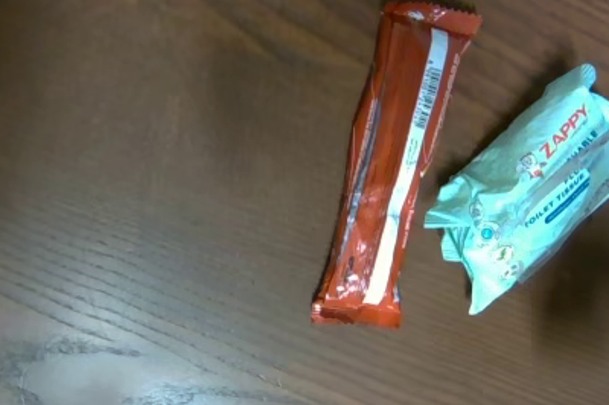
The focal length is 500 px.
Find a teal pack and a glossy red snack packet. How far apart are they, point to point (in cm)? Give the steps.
Teal pack: at (562, 159), depth ≈ 25.3 cm
Glossy red snack packet: at (427, 29), depth ≈ 25.3 cm
Difference across the image ≈ 9.7 cm
Depth difference = 25.3 - 25.3 = 0.0 cm
Distance = sqrt(difference across the image^2 + depth difference^2) = sqrt(9.7^2 + 0.0^2) = 9.7 cm
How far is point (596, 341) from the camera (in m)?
0.313
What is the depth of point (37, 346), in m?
0.286
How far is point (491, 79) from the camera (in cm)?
27.7
